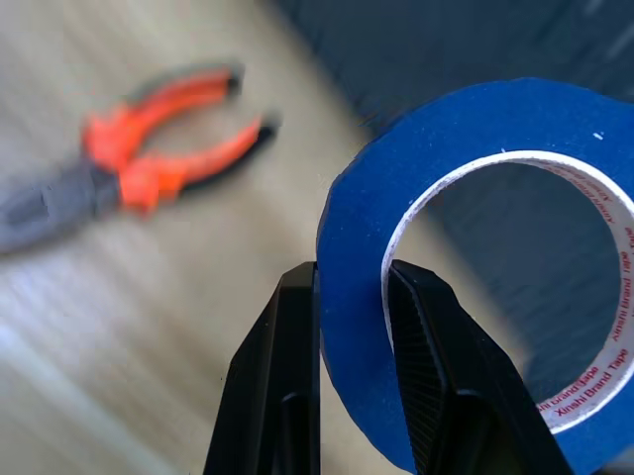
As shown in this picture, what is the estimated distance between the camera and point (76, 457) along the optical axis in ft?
0.50

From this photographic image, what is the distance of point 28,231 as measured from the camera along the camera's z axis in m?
0.15

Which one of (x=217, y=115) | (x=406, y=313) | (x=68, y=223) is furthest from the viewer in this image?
(x=217, y=115)

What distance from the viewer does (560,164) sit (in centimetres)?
10.3

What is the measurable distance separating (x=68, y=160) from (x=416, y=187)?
0.510 feet

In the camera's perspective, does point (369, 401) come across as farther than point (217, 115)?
No

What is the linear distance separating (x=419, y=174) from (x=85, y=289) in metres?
0.15

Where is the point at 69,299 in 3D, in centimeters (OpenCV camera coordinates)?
(-10.2, 2.6, 16.3)

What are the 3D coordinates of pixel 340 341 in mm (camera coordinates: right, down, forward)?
(7, 26, 98)

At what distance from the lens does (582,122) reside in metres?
0.10

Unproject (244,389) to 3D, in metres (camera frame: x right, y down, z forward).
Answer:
(-0.011, 0.025, 0.063)

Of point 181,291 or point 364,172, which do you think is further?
point 181,291

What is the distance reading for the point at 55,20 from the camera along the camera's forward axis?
0.19 metres

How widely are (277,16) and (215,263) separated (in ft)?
0.59

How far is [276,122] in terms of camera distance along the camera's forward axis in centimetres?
26.0

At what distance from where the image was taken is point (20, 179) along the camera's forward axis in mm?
159

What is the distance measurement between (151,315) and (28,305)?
48mm

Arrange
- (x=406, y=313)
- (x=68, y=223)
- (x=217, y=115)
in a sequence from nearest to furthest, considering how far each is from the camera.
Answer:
(x=406, y=313)
(x=68, y=223)
(x=217, y=115)

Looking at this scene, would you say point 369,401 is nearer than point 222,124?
Yes

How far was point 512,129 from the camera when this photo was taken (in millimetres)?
99

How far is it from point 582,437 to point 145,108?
0.22 meters

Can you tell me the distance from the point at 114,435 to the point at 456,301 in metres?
0.16

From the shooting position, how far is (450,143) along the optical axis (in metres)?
0.10
